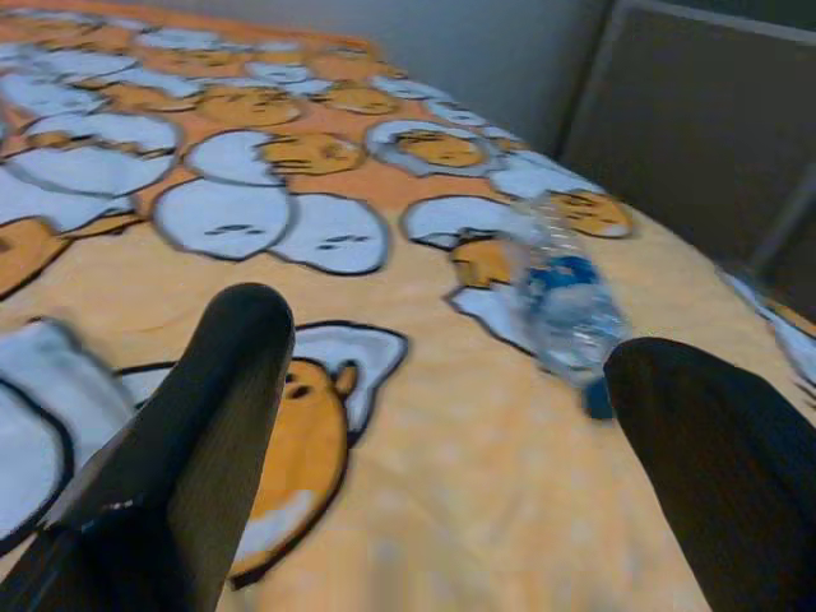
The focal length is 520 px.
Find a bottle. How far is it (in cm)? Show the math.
Location: (574, 324)
Edges: (525, 331), (607, 286)
Span in the image = sqrt((607 - 525)^2 + (331 - 286)^2) = 94 px
Real span: about 6.3 cm
Distance = focal length * real span / span in the image = 520 * 6.3 / 94 = 34.9 cm
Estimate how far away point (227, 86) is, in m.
0.731
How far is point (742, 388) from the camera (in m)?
0.075
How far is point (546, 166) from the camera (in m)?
0.687
